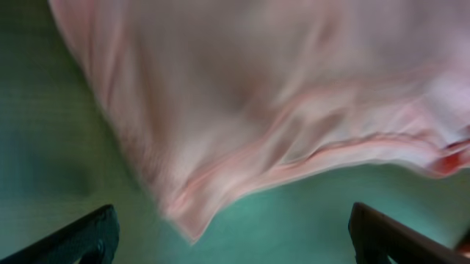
**Question:** Robot, how far forward along the gripper's pointing direction is the pink fabric @ column 260, row 92 from your fingertips in inches?
**Answer:** I'd say 1.5 in.

**Question:** Need the vertical delta between the gripper's pointing axis and the pink fabric @ column 260, row 92 in gripper coordinates. Give it in inches.
**Answer:** 1.6 in up relative to the gripper axis.

**Question:** The pink fabric @ column 260, row 92 - right of the hand or not?
**Answer:** yes

